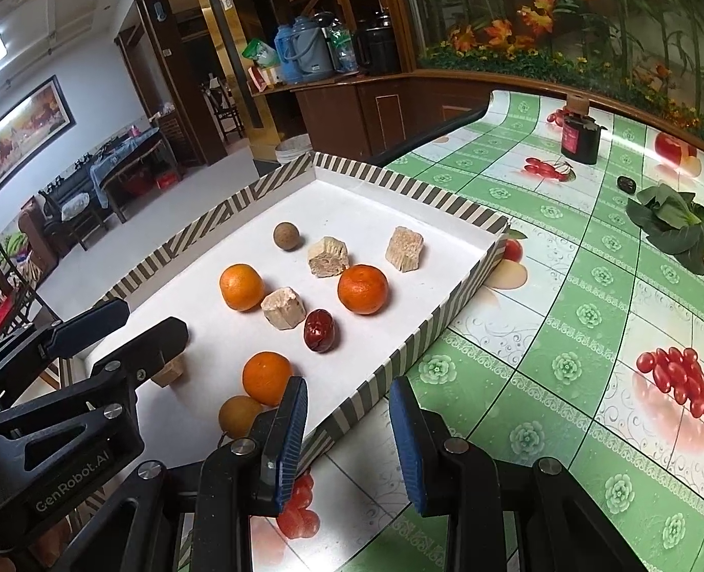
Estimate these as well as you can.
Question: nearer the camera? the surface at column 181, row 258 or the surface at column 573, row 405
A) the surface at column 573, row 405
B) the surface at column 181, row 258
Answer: A) the surface at column 573, row 405

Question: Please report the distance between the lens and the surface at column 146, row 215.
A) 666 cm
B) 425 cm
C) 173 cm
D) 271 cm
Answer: D) 271 cm

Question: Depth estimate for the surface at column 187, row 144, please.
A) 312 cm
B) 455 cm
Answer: A) 312 cm

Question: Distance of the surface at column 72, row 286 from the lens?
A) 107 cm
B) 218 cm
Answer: B) 218 cm

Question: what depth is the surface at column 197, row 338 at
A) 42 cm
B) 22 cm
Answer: B) 22 cm

